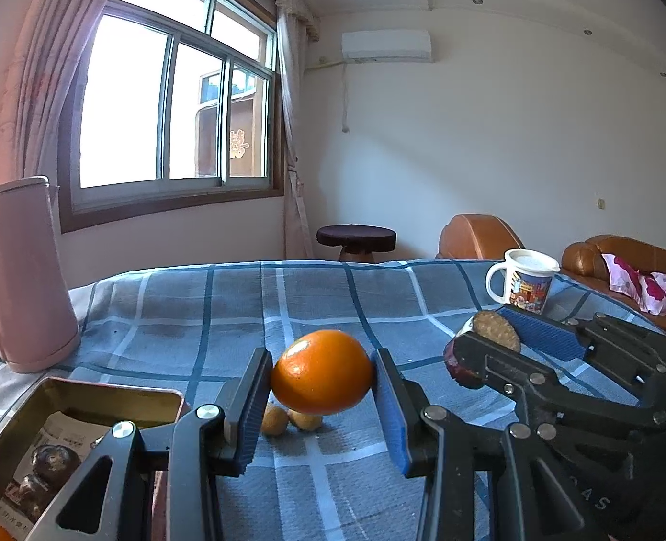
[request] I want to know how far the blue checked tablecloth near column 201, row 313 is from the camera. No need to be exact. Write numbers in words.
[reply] Thirty-five centimetres
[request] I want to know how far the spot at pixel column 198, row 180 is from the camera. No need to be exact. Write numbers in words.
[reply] One hundred fifty-two centimetres
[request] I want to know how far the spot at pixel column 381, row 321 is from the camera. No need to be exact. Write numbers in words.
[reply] Thirty-nine centimetres
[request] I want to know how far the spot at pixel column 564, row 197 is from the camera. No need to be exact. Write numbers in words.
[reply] One hundred ninety-six centimetres
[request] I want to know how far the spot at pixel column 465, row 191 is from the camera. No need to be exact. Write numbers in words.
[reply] Two hundred twenty-five centimetres
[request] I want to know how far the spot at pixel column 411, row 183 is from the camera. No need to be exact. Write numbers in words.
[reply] Two hundred thirty-eight centimetres
